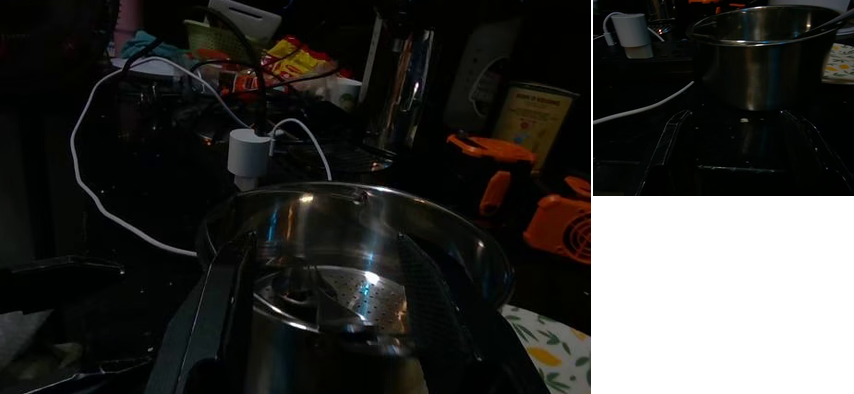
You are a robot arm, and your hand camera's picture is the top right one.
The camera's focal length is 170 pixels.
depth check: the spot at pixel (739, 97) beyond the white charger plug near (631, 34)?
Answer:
no
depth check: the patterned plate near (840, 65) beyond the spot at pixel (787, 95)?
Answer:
yes
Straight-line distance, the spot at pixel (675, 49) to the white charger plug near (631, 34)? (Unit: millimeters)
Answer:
roughly 64mm
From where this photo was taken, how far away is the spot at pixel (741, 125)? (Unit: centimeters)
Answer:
15.2cm, roughly.
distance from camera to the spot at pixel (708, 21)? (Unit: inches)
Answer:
Somewhere near 8.9in.
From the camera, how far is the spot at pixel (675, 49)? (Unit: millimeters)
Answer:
Estimated at 254mm.
